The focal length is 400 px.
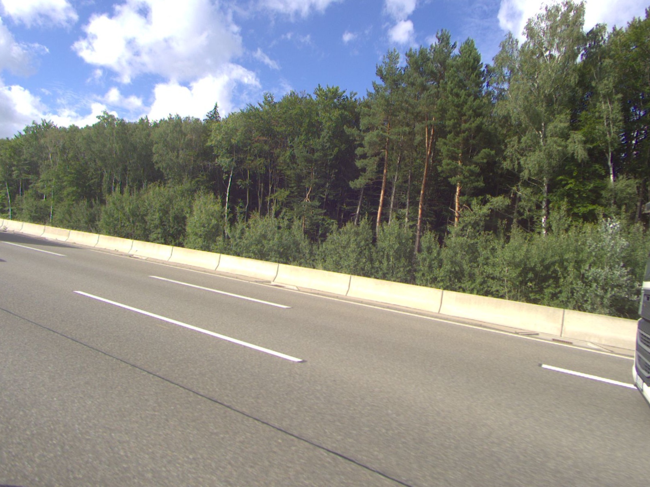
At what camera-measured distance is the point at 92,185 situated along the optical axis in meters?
61.1

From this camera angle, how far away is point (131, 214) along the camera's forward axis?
5007cm

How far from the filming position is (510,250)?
25.6 m

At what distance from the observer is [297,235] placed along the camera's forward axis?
3965cm

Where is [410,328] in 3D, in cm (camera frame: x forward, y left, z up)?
(971, -208, -200)

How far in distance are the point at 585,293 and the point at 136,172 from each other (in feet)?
187

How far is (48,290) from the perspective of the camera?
8.36 meters

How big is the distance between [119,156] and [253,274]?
164 feet

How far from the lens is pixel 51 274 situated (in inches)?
431

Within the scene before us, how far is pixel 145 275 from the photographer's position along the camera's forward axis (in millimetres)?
13624

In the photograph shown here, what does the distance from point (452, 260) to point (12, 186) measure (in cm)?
8931

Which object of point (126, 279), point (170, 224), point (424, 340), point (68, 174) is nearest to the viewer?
point (424, 340)

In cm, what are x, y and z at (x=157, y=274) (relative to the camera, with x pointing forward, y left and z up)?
(1458, 606, -107)

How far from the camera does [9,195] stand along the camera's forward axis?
78.6m

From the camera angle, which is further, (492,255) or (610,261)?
(492,255)

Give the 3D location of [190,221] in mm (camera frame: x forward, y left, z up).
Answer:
(41274, 13717, 2163)

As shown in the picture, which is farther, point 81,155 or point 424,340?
point 81,155

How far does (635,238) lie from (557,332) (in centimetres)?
1858

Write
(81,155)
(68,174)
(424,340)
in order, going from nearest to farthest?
(424,340)
(68,174)
(81,155)

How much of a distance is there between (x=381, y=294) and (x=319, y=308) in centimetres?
383

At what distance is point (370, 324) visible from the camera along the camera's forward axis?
9497 mm

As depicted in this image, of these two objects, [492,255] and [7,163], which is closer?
[492,255]

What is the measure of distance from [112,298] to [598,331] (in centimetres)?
1233
